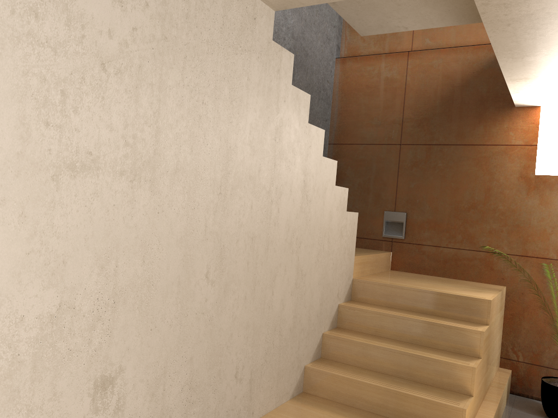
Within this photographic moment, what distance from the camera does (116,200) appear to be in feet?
5.98

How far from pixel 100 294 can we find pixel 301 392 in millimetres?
1941

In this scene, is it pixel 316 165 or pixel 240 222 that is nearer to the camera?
pixel 240 222

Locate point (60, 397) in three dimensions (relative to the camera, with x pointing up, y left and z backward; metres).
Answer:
(-0.65, 0.76, -1.67)

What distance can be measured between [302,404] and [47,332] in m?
1.94

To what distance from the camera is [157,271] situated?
203 cm

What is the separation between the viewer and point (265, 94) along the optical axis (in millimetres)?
2643

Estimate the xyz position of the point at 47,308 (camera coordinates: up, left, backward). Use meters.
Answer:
(-0.33, 0.77, -1.61)

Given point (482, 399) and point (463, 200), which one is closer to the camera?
point (482, 399)

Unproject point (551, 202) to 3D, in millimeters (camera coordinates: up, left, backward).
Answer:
(54, -2329, -4126)

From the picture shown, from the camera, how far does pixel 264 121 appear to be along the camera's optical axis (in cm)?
265

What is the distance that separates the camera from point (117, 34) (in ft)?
5.80

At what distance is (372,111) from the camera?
4.98m

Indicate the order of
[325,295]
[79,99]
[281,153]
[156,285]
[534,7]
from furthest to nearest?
1. [325,295]
2. [281,153]
3. [534,7]
4. [156,285]
5. [79,99]

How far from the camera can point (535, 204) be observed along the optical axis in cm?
419

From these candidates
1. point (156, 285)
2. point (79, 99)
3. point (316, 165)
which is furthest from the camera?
point (316, 165)

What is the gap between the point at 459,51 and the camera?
4564 millimetres

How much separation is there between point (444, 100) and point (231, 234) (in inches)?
120

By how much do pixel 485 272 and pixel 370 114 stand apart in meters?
1.91

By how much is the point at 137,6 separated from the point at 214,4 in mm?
489

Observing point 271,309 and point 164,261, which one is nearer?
point 164,261

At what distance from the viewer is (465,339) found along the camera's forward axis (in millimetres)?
3261

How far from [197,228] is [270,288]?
0.78 m
